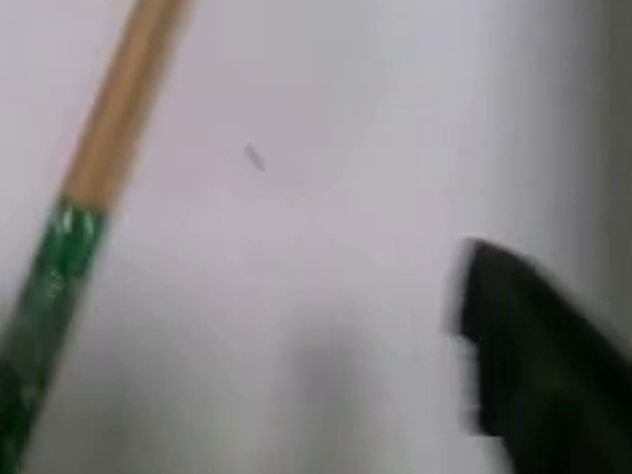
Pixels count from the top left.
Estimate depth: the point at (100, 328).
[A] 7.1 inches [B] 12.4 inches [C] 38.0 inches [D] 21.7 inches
A
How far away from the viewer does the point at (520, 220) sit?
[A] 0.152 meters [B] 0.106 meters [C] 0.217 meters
C
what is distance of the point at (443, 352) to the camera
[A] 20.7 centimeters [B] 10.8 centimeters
A
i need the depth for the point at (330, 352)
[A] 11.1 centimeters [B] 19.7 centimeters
B
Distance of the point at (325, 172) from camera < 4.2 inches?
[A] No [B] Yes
A
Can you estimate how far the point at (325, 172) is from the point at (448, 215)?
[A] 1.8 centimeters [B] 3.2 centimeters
B
